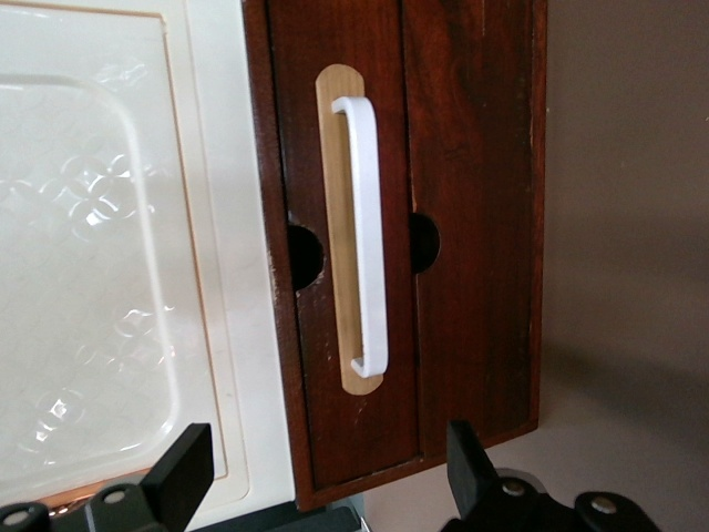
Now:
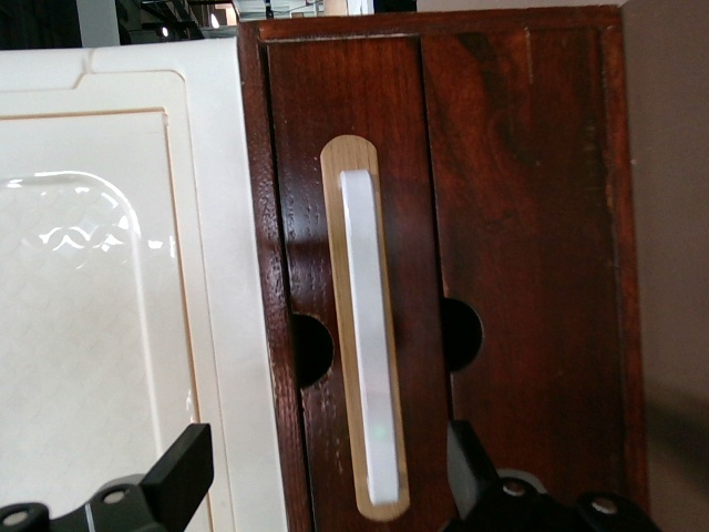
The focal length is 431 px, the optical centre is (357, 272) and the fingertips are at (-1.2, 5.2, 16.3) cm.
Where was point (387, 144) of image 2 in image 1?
[371, 76]
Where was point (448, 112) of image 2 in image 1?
[421, 53]
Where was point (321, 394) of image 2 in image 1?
[314, 294]
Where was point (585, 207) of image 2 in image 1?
[515, 144]
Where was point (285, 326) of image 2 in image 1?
[283, 236]
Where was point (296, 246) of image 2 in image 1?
[293, 163]
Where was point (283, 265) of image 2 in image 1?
[281, 180]
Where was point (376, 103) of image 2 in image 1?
[363, 37]
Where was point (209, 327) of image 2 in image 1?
[213, 238]
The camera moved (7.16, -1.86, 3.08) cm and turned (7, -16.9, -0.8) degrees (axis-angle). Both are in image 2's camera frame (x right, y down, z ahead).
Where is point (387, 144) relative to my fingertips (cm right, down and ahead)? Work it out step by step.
Match in image 1: (371, 76)
Lens distortion: small
Without the rotation = (371, 76) rotated by (-7, 16.9, 0.8) degrees = (502, 129)
Parallax in x = 502 - 387 = 115 px
Pixels from centre = 502 - 357 = 145 px
Depth = (focal length × move right - pixels from centre × move ahead) / parallax = (431 × 7.16 - 145 × 3.08) / 115 = (3085.96 - 446.6) / 115 = 2639.36 / 115 = 23.0 cm
Right of the camera = (x - centre x) × depth / focal length = (387 - 357) × 23.0 / 431 = 1.6 cm
Down from the camera = (y - centre y) × depth / focal length = (144 - 272) × 23.0 / 431 = -6.8 cm
From the fingertips = (right, down, depth) - fingertips = (1.6, -6.8, 23.0) - (-1.2, 5.2, 16.3) = (2.8, -12.0, 6.7) cm
Would closing now pinch that exact spot? no
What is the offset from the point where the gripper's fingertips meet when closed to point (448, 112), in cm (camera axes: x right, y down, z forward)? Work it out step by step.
Match in image 1: (421, 53)
Lens distortion: small
Without the rotation = (421, 53) rotated by (-7, 16.9, 0.8) degrees = (556, 101)
Parallax in x = 556 - 448 = 108 px
Pixels from centre = 556 - 357 = 199 px
Depth = (focal length × move right - pixels from centre × move ahead) / parallax = (431 × 7.16 - 199 × 3.08) / 108 = (3085.96 - 612.92) / 108 = 2473.04 / 108 = 22.9 cm
Right of the camera = (x - centre x) × depth / focal length = (448 - 357) × 22.9 / 431 = 4.8 cm
Down from the camera = (y - centre y) × depth / focal length = (112 - 272) × 22.9 / 431 = -8.5 cm
From the fingertips = (right, down, depth) - fingertips = (4.8, -8.5, 22.9) - (-1.2, 5.2, 16.3) = (6.0, -13.7, 6.6) cm
Would closing now pinch that exact spot? no
